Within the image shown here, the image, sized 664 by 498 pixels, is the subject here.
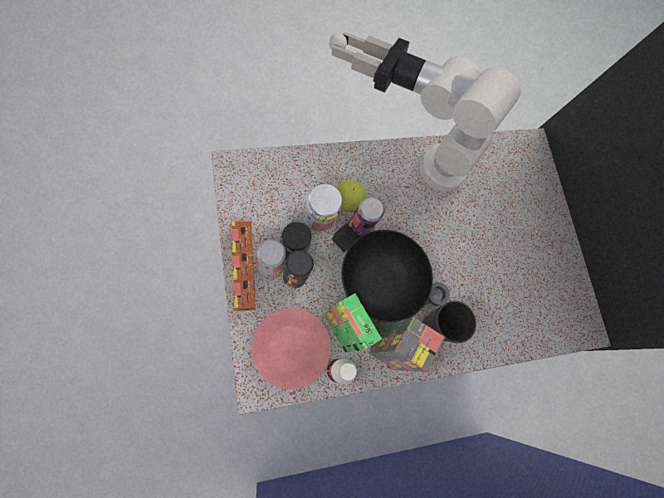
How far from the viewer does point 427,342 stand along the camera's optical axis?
0.739m

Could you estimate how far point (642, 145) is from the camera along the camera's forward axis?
866 millimetres

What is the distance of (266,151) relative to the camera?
0.992 m

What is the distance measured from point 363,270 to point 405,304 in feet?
0.391

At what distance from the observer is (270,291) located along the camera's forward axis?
90.9 centimetres

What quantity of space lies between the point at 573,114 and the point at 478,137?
388 mm

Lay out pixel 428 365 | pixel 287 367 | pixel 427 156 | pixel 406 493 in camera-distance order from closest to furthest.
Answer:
pixel 428 365 < pixel 287 367 < pixel 427 156 < pixel 406 493

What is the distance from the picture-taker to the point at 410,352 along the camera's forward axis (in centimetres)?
72.9

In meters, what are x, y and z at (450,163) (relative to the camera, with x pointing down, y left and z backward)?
(-0.190, -0.261, -0.932)

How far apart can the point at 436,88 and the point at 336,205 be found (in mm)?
313

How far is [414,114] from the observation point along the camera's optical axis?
1991mm

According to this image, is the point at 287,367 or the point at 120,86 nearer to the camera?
the point at 287,367

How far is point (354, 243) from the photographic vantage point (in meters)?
0.894

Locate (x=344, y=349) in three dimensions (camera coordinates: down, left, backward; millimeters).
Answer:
(212, -27, -890)

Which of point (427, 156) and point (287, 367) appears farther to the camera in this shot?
point (427, 156)

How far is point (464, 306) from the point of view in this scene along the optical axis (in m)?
0.857

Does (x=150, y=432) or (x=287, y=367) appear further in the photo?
(x=150, y=432)

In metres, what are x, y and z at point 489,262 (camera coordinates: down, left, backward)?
(0.033, -0.375, -1.008)

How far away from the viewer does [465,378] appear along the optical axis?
1.707 metres

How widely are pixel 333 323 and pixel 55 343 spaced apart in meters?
1.194

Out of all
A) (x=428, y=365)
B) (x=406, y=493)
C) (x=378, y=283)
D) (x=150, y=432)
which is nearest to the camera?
(x=428, y=365)

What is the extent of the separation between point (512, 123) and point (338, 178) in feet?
4.740

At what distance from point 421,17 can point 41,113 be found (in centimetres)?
179.9
